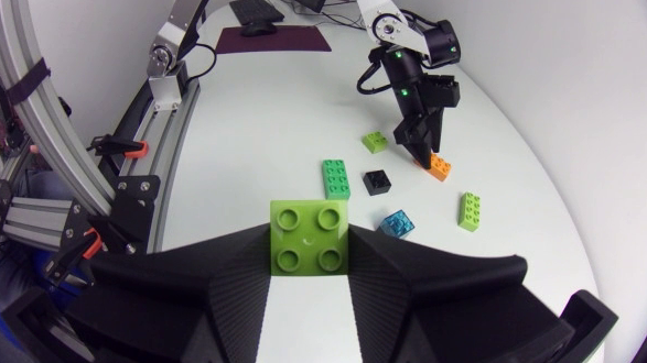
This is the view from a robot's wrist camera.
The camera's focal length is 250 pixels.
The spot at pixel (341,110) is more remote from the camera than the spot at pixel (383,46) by 17.7 cm.
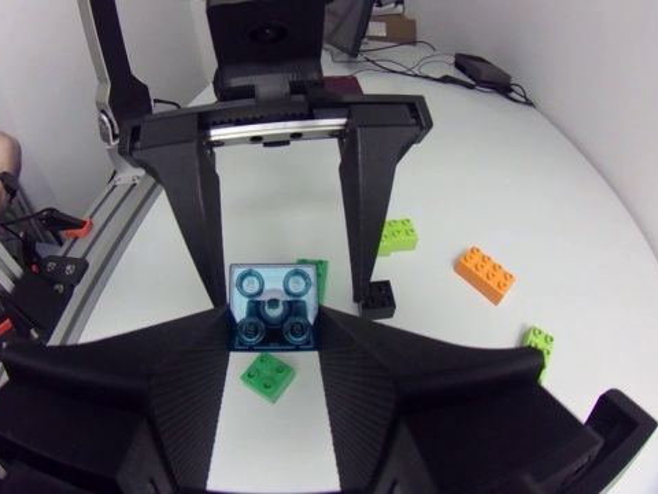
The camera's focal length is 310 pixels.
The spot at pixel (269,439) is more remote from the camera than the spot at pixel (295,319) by 10.8 cm.
